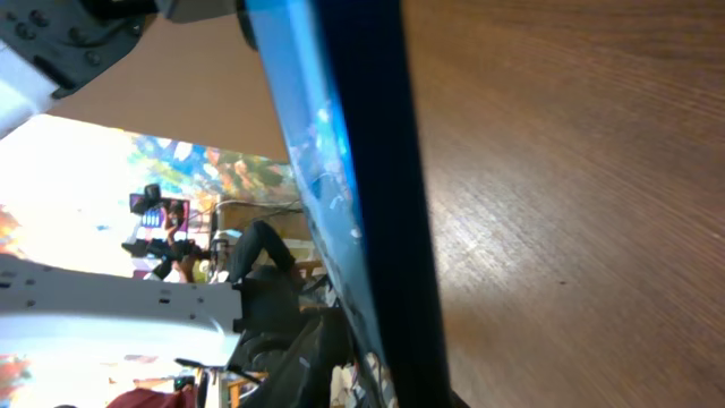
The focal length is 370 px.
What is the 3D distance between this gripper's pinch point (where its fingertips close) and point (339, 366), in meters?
0.330

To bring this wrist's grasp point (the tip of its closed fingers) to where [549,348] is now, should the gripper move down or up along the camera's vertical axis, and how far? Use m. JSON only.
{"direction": "down", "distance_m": 0.059}

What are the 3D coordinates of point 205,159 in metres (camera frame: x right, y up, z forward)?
(-0.993, 0.287, 2.371)

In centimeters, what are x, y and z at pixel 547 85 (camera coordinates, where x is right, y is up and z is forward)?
(13.4, 8.4, 26.1)

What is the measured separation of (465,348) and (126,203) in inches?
101.47

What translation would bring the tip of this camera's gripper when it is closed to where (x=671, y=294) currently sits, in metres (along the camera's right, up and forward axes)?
(0.156, -0.010, 0.087)

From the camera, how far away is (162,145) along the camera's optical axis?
88.69 inches

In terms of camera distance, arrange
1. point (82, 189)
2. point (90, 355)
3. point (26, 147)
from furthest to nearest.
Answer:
point (82, 189) > point (26, 147) > point (90, 355)

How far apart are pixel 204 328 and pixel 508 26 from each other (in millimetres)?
362

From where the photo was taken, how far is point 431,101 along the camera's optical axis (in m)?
0.388

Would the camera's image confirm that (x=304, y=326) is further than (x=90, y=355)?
Yes

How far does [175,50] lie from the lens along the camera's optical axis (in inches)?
26.51

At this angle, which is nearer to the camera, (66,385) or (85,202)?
(85,202)

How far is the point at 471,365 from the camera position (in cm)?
29.6

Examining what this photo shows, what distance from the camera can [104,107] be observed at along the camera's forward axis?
0.687 m

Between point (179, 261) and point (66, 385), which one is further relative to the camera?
point (66, 385)

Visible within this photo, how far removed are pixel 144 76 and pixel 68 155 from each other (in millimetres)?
1935

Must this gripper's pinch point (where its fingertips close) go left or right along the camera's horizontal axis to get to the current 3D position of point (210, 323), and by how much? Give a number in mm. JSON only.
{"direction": "left", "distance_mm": 132}

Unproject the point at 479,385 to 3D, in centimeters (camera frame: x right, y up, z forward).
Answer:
(9.4, -14.3, 28.6)

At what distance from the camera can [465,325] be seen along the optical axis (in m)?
0.307

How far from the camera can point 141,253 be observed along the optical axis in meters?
2.187

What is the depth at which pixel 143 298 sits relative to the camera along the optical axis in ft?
1.019

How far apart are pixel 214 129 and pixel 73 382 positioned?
3.237 metres

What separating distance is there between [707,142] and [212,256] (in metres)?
2.266

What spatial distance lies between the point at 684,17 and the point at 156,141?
8.187 feet

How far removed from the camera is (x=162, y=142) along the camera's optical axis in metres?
2.245

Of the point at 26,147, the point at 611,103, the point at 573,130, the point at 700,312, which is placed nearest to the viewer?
the point at 700,312
